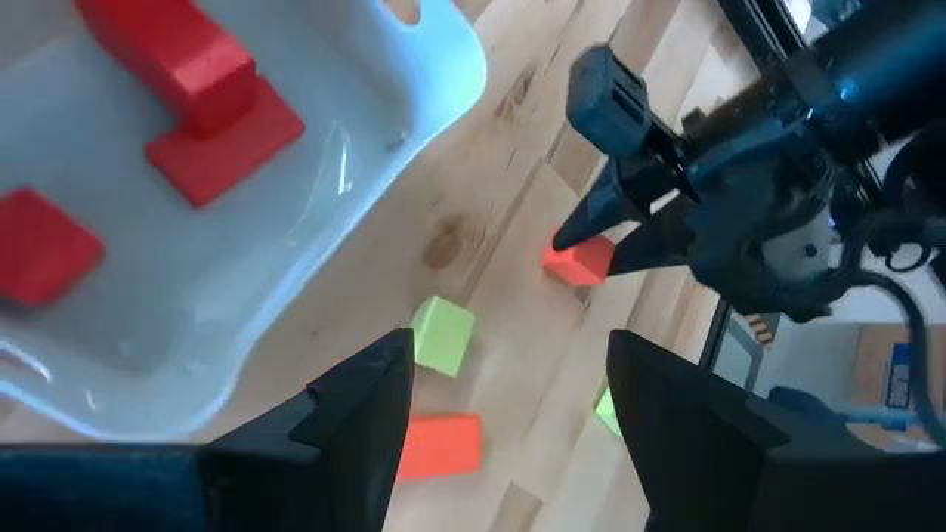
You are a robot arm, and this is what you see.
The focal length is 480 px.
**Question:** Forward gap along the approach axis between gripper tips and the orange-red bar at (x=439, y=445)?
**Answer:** 10.8 cm

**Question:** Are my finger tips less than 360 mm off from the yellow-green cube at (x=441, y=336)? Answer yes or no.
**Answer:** yes

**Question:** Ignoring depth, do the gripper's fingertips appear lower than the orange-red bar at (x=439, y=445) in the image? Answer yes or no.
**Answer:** no

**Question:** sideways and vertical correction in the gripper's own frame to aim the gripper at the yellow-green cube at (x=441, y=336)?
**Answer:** left: 2.9 cm; down: 6.5 cm

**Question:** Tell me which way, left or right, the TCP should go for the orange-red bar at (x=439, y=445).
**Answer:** left

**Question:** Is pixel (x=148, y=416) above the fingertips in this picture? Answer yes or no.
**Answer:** no

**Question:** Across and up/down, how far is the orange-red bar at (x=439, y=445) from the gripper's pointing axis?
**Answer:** left: 3.0 cm; down: 11.7 cm

